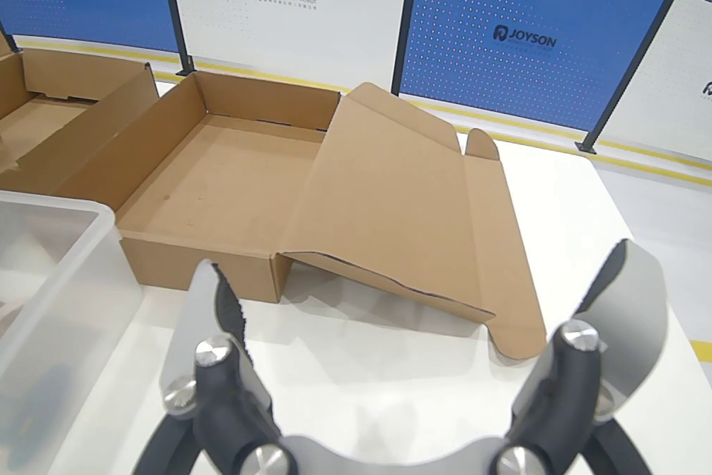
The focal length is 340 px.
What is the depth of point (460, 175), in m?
0.488
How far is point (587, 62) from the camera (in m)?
2.110
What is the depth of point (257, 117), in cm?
51.3
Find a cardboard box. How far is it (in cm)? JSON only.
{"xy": [232, 172], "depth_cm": 42.8}
